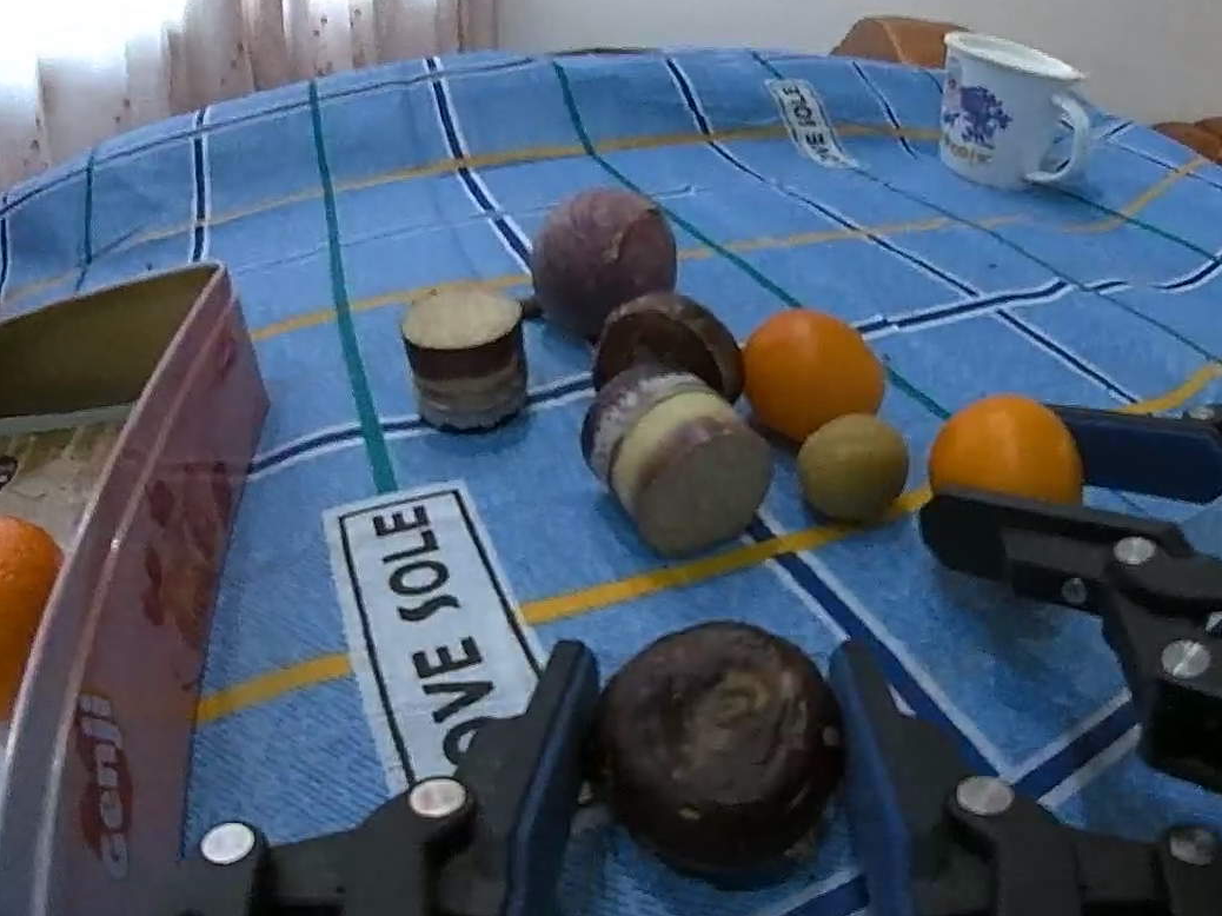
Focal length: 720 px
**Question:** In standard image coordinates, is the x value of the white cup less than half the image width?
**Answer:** no

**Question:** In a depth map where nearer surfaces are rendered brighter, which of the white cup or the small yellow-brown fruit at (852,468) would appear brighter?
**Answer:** the small yellow-brown fruit

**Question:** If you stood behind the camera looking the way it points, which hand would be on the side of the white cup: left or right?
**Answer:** right

